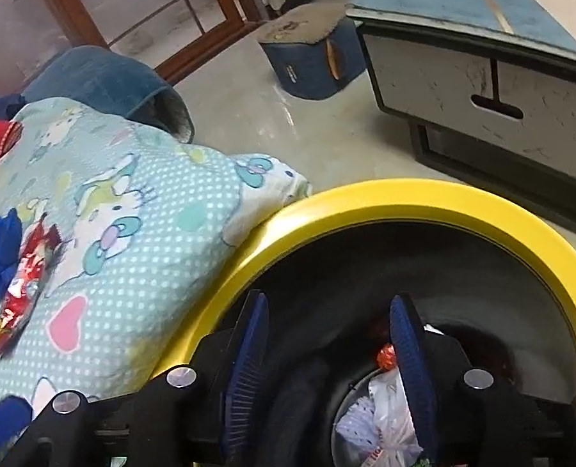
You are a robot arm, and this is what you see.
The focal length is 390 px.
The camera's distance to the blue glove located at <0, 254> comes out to 25.2 centimeters.
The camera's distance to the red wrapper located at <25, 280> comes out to 23.3 centimeters.
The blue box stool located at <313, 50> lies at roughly 112.7 centimeters from the camera.
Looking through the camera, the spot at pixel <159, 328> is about 21.8 centimeters away.
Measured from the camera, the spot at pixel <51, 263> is 25.4 centimeters away.
